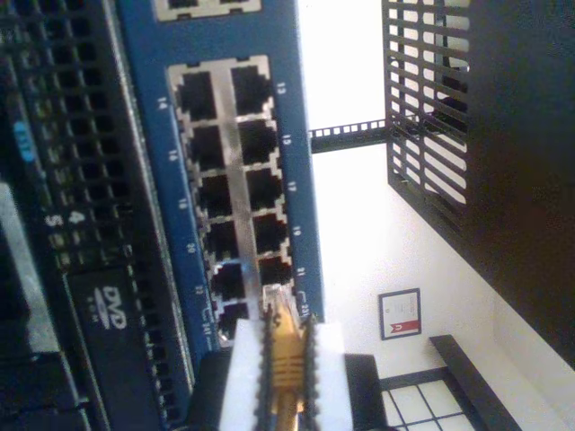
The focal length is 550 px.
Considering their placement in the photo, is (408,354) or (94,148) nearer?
(94,148)

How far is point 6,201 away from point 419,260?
4588 mm

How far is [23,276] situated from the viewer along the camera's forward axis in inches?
5.54

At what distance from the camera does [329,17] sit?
2614 millimetres

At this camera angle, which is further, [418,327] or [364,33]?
[418,327]

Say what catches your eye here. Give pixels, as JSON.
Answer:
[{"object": "thin yellow-orange network cable", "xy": [286, 364]}, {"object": "small clear plastic plug", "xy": [277, 316]}]

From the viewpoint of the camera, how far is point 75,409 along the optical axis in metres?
0.162

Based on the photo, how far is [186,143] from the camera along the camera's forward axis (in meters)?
0.150

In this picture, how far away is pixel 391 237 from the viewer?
14.436 feet

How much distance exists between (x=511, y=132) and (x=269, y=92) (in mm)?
244

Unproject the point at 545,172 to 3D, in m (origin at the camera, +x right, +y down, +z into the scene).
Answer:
(0.144, -0.023, 0.316)

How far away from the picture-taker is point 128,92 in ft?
0.445

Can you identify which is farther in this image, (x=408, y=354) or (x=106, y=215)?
(x=408, y=354)

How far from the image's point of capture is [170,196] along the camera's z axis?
0.154m

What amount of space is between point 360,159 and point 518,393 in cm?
232.5

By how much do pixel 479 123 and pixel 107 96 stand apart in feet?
1.014

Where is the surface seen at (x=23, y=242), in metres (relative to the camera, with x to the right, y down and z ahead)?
(-0.067, 0.007, 0.138)

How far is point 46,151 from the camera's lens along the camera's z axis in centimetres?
13.3
